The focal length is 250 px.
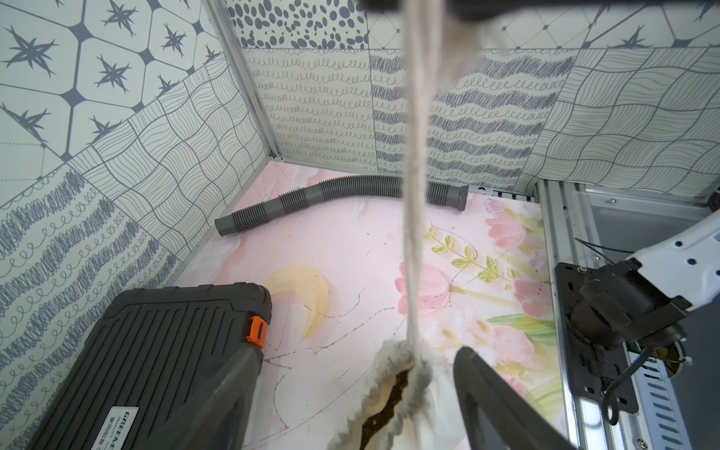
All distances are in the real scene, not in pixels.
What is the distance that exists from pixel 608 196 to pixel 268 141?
0.86m

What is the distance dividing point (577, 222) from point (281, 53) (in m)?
0.72

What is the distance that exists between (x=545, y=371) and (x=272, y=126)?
803 mm

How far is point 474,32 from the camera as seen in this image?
0.08 meters

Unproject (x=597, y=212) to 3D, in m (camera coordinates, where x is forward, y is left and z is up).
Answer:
(0.525, -0.504, 0.012)

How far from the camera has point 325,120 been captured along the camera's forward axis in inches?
26.46

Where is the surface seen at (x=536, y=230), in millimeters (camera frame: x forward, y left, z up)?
(512, -366, -22)

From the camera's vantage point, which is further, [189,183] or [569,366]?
[189,183]

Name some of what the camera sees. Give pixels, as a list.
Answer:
- soil bag [440,409]

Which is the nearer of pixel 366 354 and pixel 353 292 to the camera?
pixel 366 354

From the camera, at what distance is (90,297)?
1.414ft

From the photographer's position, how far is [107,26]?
0.39 metres

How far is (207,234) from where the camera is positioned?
62.5cm

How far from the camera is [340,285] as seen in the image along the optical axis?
1.606ft

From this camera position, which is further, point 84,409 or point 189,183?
point 189,183

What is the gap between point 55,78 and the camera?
0.35 m

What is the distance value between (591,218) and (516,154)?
0.19 meters

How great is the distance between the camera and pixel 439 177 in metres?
0.68
